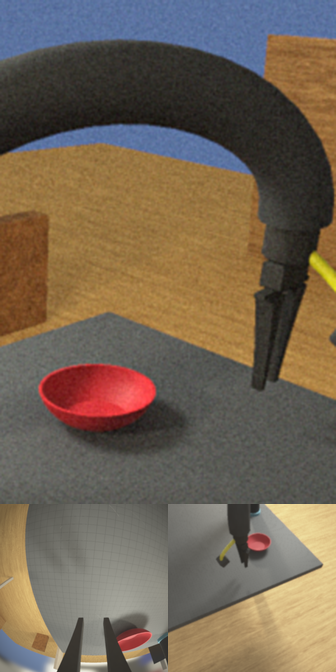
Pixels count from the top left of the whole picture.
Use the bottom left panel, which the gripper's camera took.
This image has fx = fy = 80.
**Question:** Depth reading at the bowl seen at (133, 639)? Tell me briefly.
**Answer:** Roughly 21.6 cm.

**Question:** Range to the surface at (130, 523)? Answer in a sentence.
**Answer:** It's 8.2 cm away.

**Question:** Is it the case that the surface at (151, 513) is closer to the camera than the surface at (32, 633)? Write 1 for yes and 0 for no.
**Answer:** 1

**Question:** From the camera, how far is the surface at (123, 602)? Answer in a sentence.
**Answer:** I'd say 14.9 cm.

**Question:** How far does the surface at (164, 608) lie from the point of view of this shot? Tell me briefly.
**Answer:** Somewhere near 15.3 cm.

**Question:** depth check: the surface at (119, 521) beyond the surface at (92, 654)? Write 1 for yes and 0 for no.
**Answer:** 0

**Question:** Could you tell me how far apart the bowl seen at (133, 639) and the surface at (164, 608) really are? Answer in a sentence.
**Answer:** My estimate is 14.9 cm.

